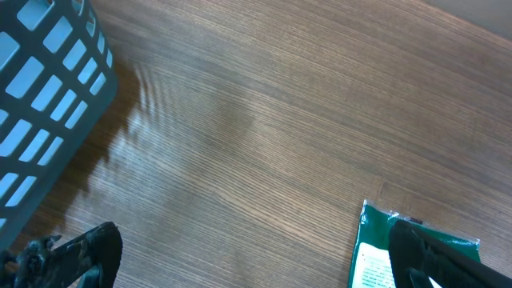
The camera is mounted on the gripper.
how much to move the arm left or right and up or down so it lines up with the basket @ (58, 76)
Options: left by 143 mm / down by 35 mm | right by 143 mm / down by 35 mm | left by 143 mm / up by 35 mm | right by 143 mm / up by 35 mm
left by 143 mm / up by 35 mm
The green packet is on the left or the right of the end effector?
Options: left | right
right
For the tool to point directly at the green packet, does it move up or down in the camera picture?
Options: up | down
down
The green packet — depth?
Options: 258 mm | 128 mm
258 mm
